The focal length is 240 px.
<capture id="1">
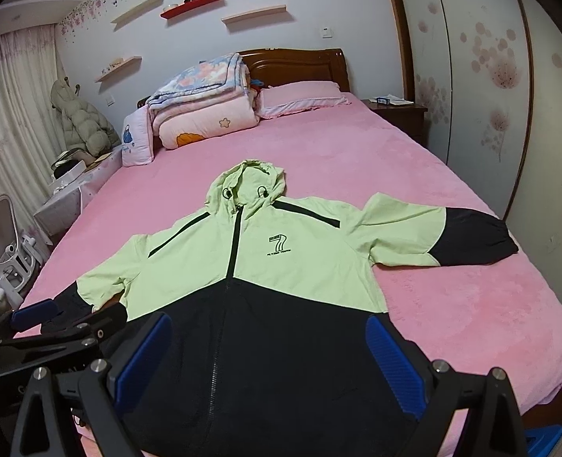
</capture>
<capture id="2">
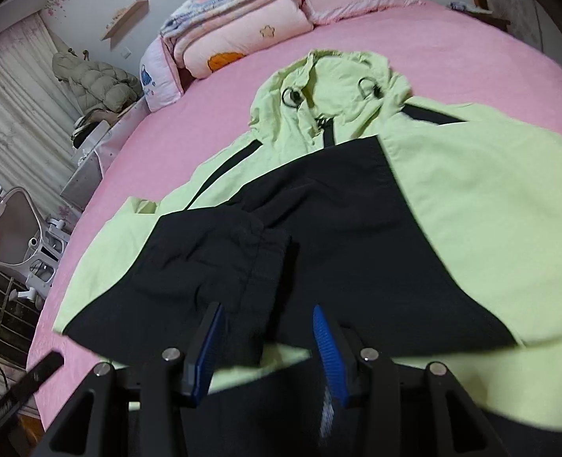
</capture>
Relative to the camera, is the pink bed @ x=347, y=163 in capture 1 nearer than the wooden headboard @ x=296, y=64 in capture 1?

yes

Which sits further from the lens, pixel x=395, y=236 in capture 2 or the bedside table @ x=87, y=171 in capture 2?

the bedside table @ x=87, y=171 in capture 2

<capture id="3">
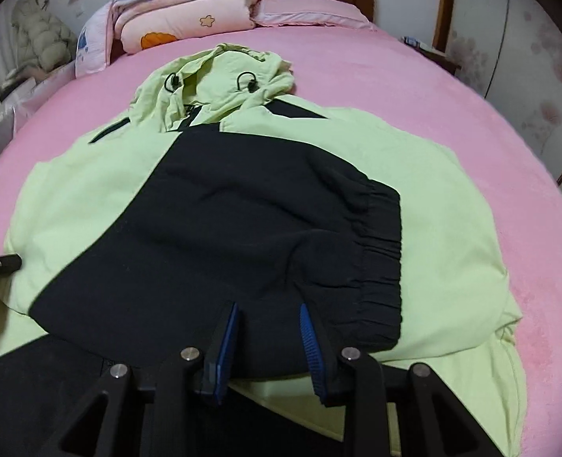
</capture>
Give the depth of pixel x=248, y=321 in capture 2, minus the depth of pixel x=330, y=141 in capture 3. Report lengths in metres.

-0.053 m

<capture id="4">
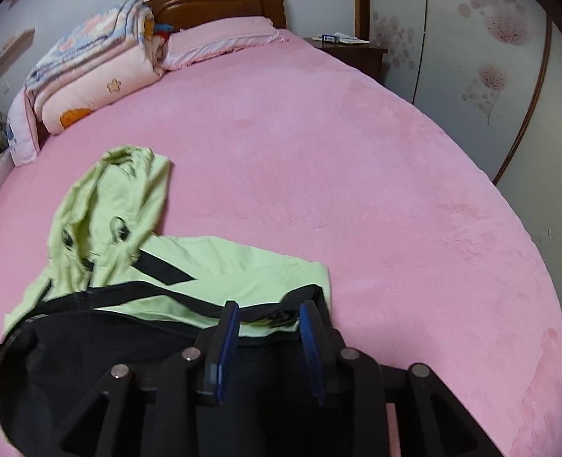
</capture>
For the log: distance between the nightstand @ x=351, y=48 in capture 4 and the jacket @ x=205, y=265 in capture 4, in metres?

approximately 1.403 m

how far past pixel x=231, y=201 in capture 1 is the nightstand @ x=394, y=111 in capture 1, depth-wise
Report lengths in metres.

approximately 0.789 m

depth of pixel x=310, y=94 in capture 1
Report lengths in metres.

approximately 1.449 m

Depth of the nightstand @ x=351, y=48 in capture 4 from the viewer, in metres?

approximately 1.035 m

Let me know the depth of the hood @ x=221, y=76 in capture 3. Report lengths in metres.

approximately 0.307 m

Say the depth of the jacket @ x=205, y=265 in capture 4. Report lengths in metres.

approximately 0.251 m

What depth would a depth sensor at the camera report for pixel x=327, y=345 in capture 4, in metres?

approximately 0.077 m

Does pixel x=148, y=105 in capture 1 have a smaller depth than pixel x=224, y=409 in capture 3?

no

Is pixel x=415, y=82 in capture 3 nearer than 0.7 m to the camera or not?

yes

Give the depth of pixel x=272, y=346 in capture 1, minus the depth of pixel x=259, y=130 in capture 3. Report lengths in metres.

0.116 m

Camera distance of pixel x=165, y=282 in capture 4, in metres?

approximately 0.240 m

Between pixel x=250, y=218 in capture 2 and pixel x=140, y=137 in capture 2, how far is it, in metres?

approximately 0.949 m

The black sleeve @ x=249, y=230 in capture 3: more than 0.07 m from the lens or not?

yes

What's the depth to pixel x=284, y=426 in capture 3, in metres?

approximately 0.084 m

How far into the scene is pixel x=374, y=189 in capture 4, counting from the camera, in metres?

approximately 0.310 m

